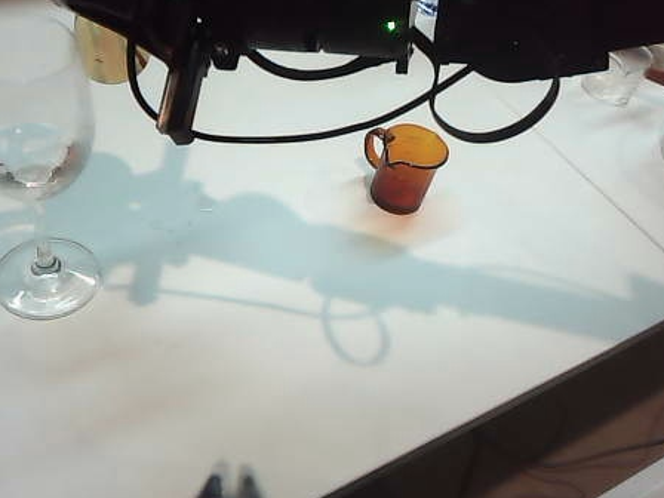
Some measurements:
- For this image, determine the depth of the spot at pixel <62, 260>. [millimetres]
- 500mm.
- Which is further into the scene, the spot at pixel <280, 377> or the spot at pixel <495, 163>?
- The spot at pixel <495, 163>.
- From where this photo was taken, how far away is the spot at pixel <347, 49> (millimetres)?
- 355mm.
- What depth does the camera see the spot at pixel <371, 137> at (millimetres)?
- 622mm.
